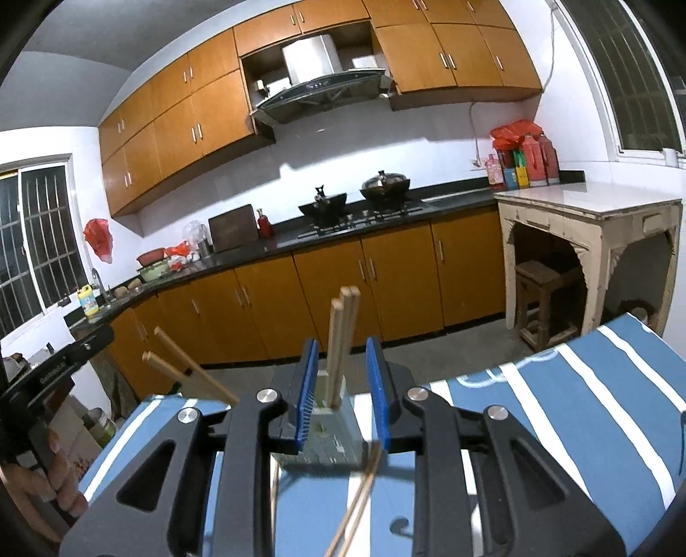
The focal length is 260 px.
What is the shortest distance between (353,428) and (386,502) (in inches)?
4.39

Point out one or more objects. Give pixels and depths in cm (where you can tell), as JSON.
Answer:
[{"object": "striped cloth", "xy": [578, 411]}, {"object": "chopstick holder", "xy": [332, 421], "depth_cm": 24.6}]

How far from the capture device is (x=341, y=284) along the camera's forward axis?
4.794 feet

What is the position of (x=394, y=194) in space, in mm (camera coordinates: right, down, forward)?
(307, -495, 1497)

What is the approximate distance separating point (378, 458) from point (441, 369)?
3.584 feet

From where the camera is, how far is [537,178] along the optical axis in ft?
4.29

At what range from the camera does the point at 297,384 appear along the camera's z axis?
0.289 feet

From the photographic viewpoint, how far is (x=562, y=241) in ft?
3.82

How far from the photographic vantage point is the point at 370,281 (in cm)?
144.2

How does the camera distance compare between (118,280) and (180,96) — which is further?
(118,280)

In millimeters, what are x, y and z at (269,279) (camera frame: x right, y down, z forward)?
(-416, 8, 1486)

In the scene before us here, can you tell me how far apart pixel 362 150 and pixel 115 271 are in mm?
2325

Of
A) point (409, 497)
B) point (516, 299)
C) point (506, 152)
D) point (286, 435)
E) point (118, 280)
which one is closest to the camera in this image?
point (286, 435)

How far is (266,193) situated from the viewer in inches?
74.33

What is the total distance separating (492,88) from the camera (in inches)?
46.62

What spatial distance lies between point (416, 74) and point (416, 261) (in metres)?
1.15

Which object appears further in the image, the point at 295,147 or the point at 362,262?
the point at 295,147

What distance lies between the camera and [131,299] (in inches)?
53.97
